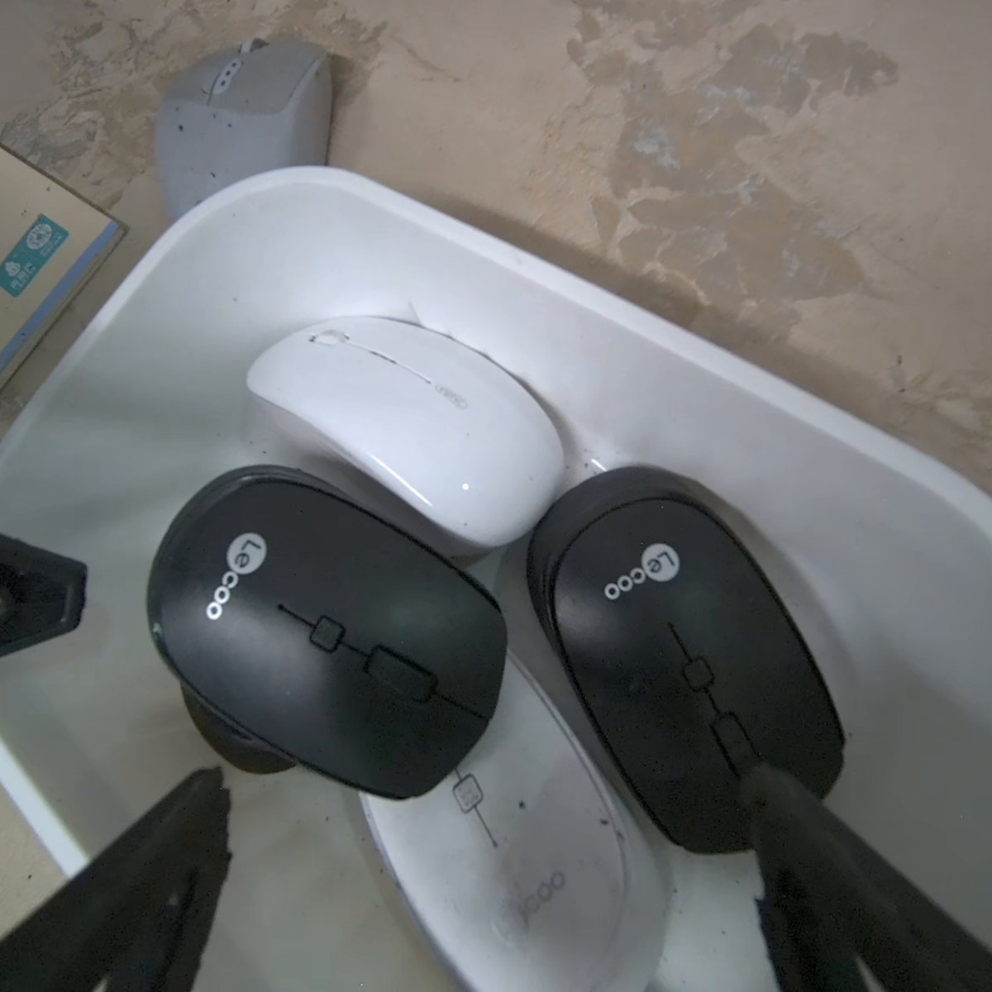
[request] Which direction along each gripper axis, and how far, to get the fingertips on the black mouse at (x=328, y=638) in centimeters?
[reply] left by 3.8 cm, then up by 0.0 cm, then forward by 4.0 cm
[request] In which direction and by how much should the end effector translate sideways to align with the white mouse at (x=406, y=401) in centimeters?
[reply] left by 2.6 cm
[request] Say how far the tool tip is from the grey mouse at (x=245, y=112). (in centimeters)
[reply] 25.0 cm
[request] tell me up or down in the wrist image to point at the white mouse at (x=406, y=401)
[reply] up
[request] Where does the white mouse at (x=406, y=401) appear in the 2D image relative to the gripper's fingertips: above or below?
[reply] above
